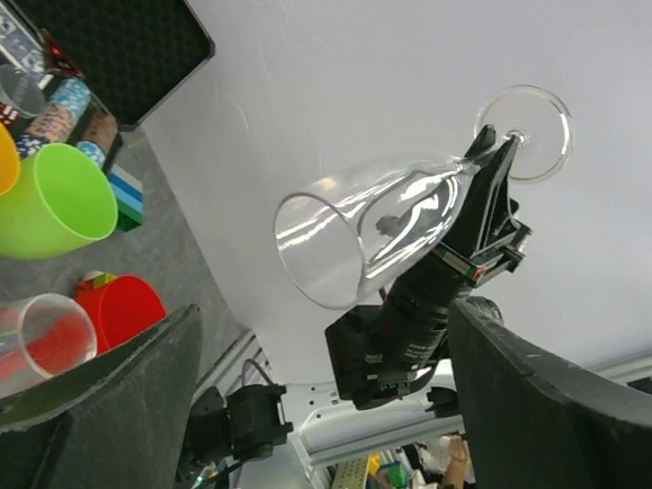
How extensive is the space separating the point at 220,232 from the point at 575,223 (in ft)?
2.033

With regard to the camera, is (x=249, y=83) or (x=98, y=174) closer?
(x=98, y=174)

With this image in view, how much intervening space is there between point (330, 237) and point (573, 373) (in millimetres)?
127

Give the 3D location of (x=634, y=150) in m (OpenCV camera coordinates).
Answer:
(0.486, -0.148, 0.754)

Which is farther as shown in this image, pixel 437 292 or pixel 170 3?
pixel 170 3

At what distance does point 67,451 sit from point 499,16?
843mm

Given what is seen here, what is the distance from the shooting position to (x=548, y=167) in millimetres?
322

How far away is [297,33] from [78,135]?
15.87 inches

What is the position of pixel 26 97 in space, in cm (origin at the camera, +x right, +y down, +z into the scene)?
(-32.4, -15.9, 52.9)

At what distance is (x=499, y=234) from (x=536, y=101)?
0.097m

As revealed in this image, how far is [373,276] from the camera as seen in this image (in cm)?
21.2

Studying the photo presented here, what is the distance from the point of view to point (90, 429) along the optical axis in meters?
0.076

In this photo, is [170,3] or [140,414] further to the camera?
[170,3]

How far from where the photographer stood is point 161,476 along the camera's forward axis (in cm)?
10.7

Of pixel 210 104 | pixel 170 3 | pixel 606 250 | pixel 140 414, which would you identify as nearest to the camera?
pixel 140 414

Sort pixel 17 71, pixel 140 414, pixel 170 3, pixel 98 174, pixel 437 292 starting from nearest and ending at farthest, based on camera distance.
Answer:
pixel 140 414
pixel 437 292
pixel 98 174
pixel 17 71
pixel 170 3

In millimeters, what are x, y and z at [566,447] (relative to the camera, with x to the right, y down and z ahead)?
(36, 31, 72)

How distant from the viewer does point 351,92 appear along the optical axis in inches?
32.27

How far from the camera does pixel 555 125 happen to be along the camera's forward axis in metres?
0.316

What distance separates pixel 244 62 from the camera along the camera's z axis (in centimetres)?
84.0

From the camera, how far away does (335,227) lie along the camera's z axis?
0.204m

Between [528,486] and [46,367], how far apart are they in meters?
0.331

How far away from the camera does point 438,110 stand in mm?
800
